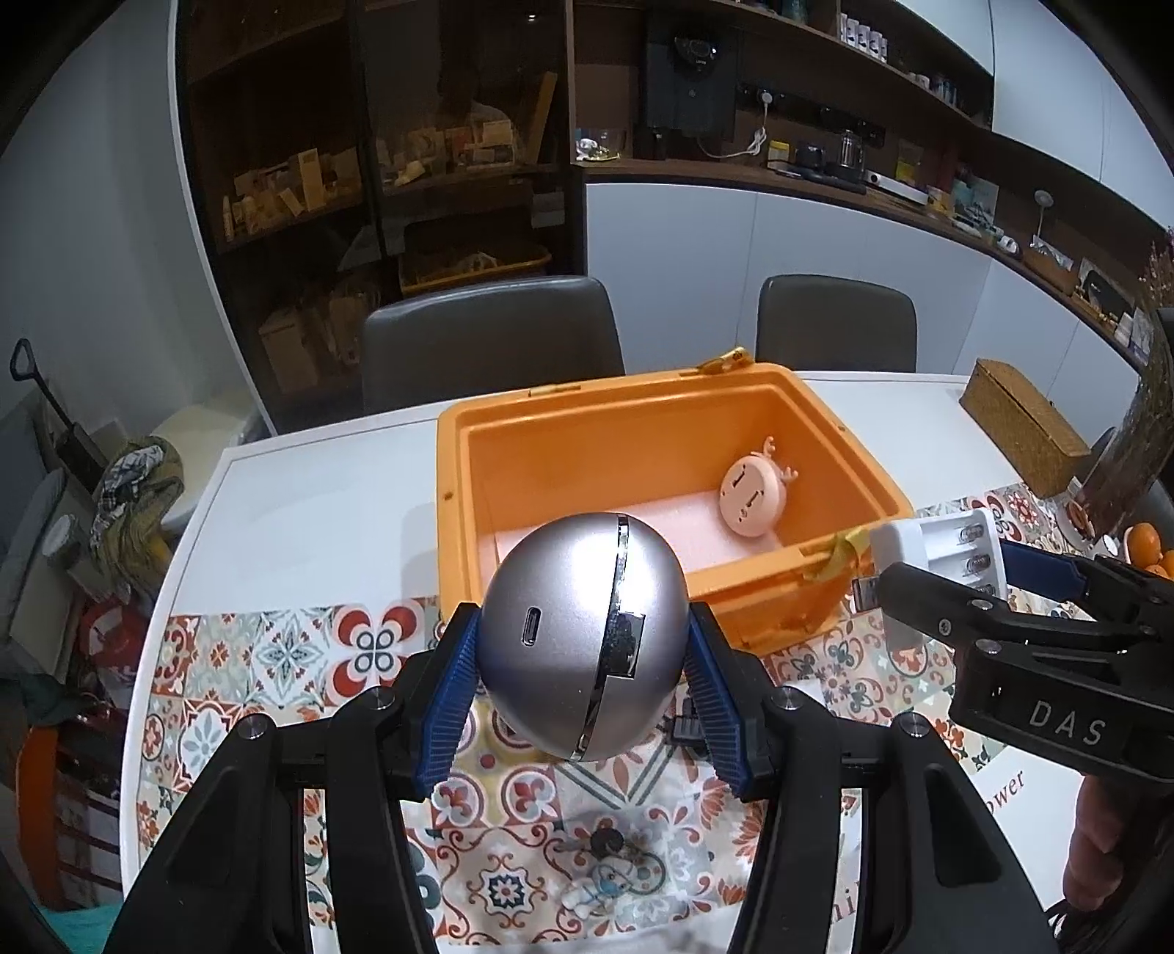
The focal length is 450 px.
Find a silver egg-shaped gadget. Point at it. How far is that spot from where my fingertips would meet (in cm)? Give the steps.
Where the fingertips would meet: at (581, 616), depth ≈ 13.1 cm
Silver egg-shaped gadget: at (585, 610), depth ≈ 9.3 cm
Ahead = object depth − fingertip depth = 9.3 − 13.1 = -3.8 cm
Right of the fingertips ≈ 0.1 cm
Down from the fingertips ≈ -1.1 cm
Distance = √(ahead² + right² + down²) = √((-3.8)² + 0.1² + (-1.1)²) = 4.0 cm
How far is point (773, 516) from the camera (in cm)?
35.9
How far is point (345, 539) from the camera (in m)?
0.42
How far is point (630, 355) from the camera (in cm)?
101.7
